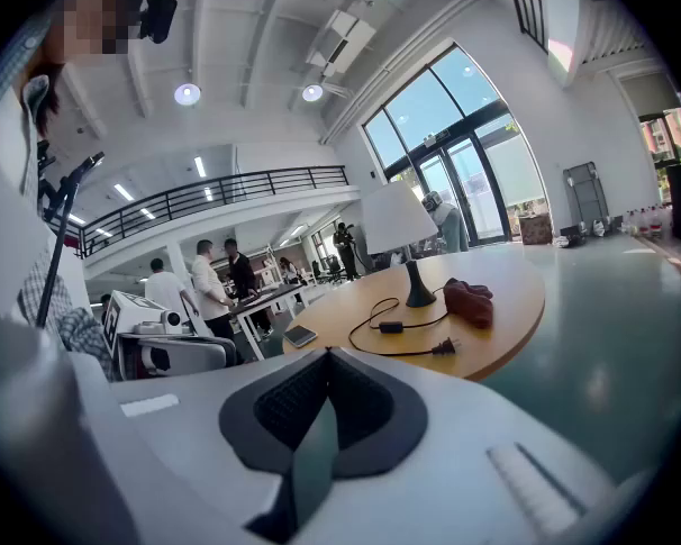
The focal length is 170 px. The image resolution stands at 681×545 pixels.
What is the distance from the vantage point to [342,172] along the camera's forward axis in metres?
4.833

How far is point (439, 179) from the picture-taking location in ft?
10.389

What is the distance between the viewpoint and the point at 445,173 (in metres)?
3.013

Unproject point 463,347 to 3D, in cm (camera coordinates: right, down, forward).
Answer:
(22.2, 13.6, 25.7)

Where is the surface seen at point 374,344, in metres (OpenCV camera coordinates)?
(0.082, 0.171, 0.384)

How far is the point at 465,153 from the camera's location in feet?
8.239

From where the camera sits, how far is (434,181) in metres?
3.288

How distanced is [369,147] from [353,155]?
57.7 cm

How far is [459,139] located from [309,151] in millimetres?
4015

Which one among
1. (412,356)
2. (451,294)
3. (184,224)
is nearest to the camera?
(412,356)

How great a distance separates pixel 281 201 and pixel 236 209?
41.34 inches

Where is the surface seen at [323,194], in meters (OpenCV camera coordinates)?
(-0.447, -2.039, 4.183)

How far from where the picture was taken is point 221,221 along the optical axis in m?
3.097

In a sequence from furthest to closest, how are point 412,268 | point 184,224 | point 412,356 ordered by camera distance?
1. point 184,224
2. point 412,268
3. point 412,356

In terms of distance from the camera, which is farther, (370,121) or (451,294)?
(370,121)

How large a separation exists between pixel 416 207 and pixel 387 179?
4573mm

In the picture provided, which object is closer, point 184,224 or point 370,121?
point 184,224

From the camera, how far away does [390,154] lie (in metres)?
3.810

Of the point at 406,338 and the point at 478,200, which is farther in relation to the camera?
the point at 478,200

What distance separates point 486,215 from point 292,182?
15.101 ft

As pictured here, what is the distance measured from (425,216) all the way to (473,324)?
11.02 inches

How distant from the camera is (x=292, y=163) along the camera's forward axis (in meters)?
4.220

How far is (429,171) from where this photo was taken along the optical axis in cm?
326.9
